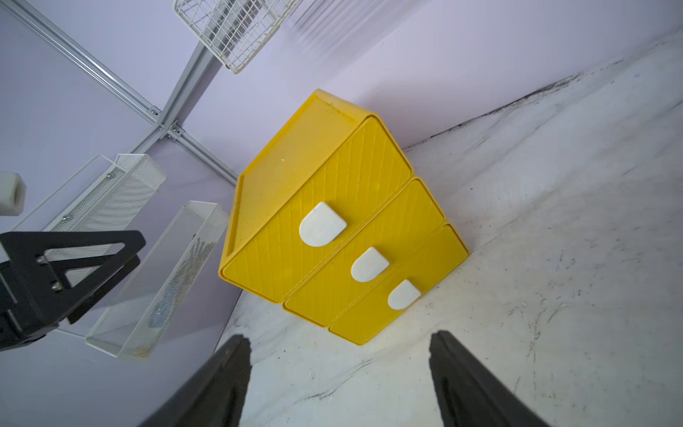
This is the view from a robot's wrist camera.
left or right from the gripper to the bottom drawer at x=399, y=284	right
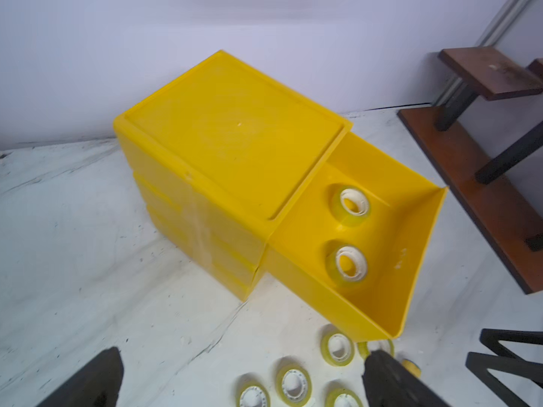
left or right from the gripper to the pulled-out top drawer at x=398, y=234	right
